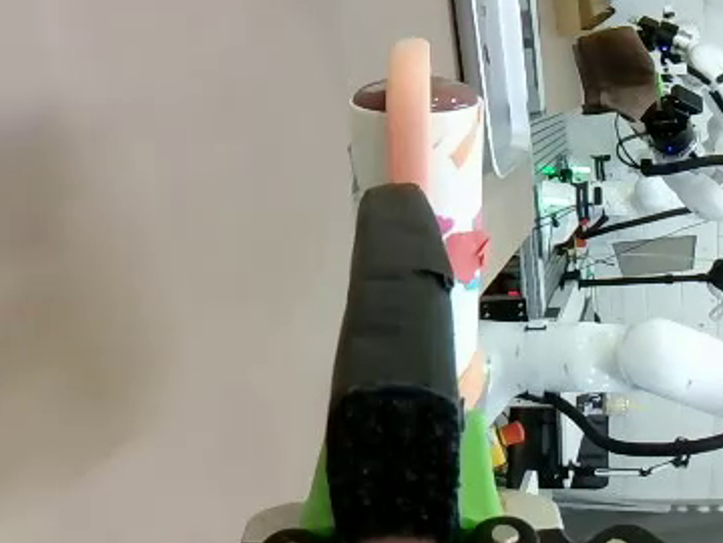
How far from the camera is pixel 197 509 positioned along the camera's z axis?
0.337m

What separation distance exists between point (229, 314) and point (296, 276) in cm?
7.8

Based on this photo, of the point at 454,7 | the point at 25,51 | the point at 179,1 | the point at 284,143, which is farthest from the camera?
the point at 454,7

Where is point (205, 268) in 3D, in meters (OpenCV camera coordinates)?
(-0.077, -0.002, 0.352)

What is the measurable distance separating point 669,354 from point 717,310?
306.8 centimetres

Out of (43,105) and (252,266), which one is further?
(252,266)

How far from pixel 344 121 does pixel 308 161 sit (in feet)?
0.224

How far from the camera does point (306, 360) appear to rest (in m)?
0.449

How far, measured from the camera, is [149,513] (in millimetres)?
303

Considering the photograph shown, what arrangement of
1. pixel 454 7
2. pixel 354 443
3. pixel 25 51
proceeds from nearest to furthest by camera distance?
pixel 354 443, pixel 25 51, pixel 454 7

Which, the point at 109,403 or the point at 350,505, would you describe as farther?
the point at 109,403

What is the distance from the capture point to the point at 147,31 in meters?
0.310

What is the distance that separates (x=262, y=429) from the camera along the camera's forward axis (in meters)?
0.398

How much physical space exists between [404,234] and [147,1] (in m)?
0.230

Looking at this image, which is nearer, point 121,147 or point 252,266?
point 121,147

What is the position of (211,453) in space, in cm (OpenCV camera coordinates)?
(-7.6, 9.1, 35.1)

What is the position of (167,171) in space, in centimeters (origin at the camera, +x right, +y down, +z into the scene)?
(-9.0, -4.6, 32.5)

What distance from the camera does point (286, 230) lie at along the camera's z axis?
42.8cm

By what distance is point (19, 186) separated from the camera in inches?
9.56

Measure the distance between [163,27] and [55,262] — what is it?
0.129 meters

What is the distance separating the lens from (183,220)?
33.6 cm

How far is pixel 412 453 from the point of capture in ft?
0.324

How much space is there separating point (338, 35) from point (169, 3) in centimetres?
19.8
